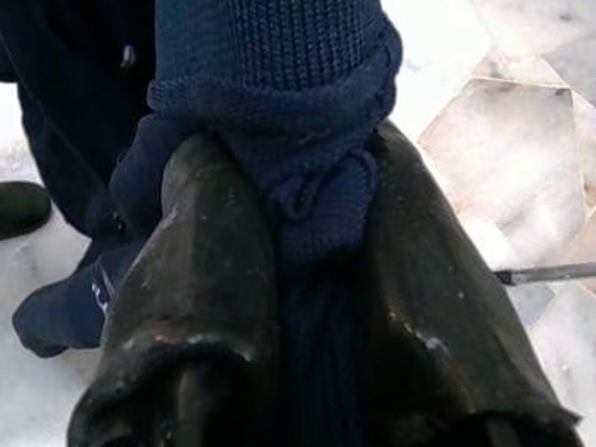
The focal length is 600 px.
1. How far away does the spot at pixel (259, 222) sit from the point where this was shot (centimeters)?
The spot at pixel (259, 222) sits about 6.3 cm away.
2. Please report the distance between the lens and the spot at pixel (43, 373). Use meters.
Depth: 0.683 m.
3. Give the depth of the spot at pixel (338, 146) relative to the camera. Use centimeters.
Maybe 6.7 cm.
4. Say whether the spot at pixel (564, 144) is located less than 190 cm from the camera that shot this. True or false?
True.
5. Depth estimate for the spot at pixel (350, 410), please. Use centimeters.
Around 6.5 cm.
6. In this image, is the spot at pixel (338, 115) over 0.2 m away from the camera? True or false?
False.
